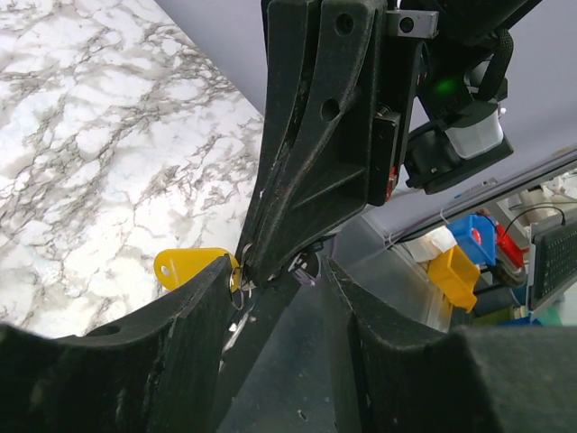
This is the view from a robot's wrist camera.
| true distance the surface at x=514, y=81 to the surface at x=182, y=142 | 66cm |
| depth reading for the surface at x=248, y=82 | 91cm |
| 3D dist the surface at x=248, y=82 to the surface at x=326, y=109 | 83cm |
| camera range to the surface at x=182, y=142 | 73cm |
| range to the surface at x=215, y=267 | 13cm |
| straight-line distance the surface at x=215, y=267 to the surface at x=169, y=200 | 57cm |
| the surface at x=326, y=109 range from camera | 15cm |
